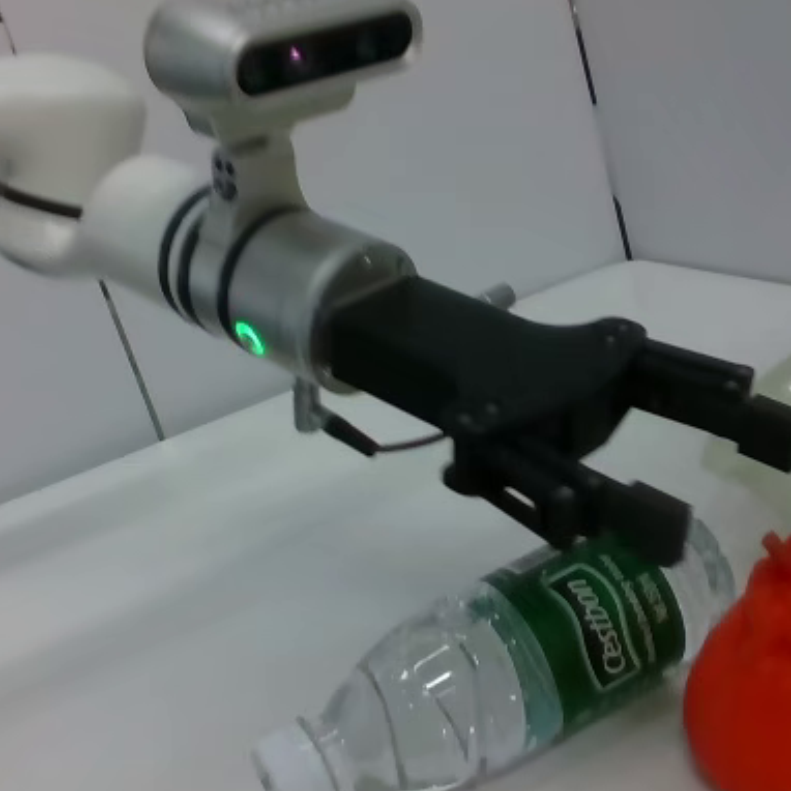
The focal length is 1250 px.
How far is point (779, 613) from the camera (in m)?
0.369
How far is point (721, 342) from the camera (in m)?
0.772
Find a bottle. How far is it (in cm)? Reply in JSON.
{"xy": [514, 674], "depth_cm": 41.2}
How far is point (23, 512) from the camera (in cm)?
84.3
